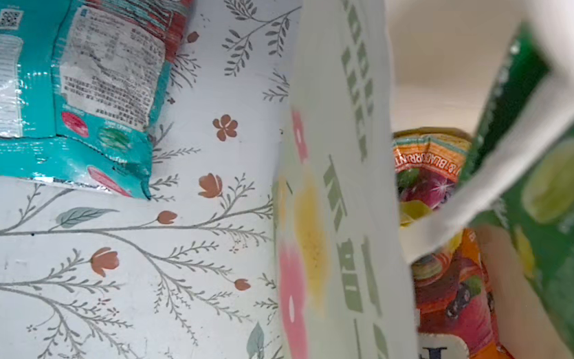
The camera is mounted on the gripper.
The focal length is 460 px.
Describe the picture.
A teal packet lies on a white floral-patterned surface beside an open pale bag with colorful packets inside, including an orange one and a green one.
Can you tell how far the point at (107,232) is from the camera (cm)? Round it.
That's 32 centimeters.
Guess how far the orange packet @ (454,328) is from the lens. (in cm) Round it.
About 23 centimeters.
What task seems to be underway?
Snack packets seem to be getting packed into or taken out of a bag.
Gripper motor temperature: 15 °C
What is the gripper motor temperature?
15 °C
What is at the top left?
It is a shiny teal packet with a printed white label.
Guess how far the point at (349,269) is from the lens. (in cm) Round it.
Around 9 centimeters.
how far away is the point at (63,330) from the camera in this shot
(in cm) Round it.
It's roughly 31 centimeters from the lens.
